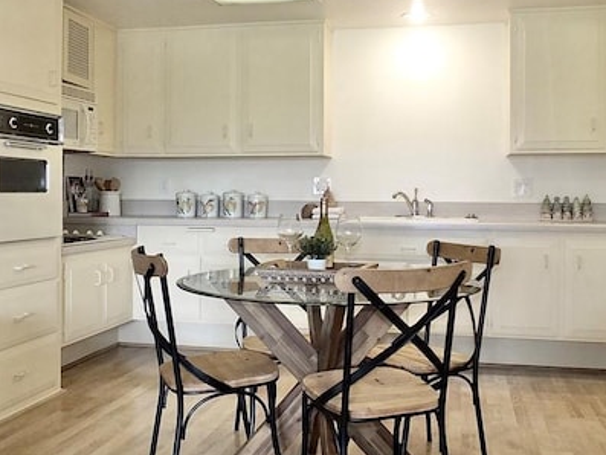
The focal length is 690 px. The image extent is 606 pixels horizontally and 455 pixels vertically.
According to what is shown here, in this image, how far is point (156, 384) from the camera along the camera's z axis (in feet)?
13.3

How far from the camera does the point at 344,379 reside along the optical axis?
2.11 metres

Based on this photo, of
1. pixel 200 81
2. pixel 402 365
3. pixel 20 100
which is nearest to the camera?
pixel 402 365

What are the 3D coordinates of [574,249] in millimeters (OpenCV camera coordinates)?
(1664, 134, 4237)

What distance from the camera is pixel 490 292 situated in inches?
170

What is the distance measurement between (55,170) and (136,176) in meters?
1.83

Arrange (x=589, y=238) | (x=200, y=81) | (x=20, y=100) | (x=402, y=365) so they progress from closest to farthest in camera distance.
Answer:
1. (x=402, y=365)
2. (x=20, y=100)
3. (x=589, y=238)
4. (x=200, y=81)

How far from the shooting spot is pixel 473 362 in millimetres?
2798

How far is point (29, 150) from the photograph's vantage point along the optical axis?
11.3 ft

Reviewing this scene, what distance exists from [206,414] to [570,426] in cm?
176

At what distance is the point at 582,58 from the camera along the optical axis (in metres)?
4.42

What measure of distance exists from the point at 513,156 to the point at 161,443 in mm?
3080

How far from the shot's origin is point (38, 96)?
3.53 meters

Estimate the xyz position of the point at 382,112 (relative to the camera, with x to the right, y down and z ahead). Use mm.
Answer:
(587, -852, 5079)

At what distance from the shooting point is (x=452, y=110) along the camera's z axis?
496cm

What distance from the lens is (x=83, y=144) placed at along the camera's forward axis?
4.62m

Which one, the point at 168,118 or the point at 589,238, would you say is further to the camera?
the point at 168,118

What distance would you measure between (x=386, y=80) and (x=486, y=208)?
118 cm

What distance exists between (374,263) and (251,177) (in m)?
2.43

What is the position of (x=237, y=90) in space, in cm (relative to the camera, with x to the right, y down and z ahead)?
(-47, -98, 491)

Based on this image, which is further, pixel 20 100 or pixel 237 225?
pixel 237 225

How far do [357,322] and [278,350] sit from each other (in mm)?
350

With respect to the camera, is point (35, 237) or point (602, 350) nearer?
point (35, 237)
